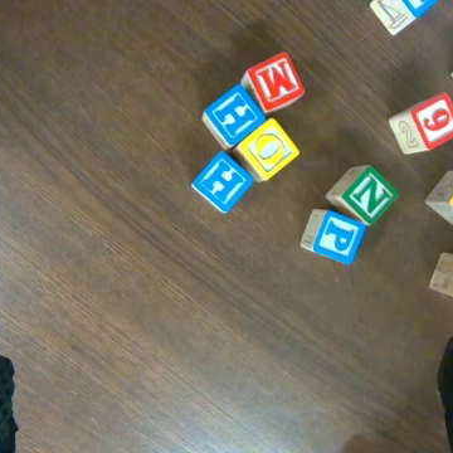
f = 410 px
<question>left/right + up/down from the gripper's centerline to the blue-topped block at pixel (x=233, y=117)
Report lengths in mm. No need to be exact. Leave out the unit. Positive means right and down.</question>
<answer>(13, -19)</answer>
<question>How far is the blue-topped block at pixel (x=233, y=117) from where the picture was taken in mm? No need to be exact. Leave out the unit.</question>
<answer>269</answer>
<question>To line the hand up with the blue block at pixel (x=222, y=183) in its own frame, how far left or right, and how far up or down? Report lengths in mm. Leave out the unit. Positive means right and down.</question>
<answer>(6, 21)</answer>
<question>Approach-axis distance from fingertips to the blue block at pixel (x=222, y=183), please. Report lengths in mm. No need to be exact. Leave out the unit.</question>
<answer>186</answer>
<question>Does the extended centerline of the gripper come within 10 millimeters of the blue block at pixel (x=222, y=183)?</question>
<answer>No</answer>
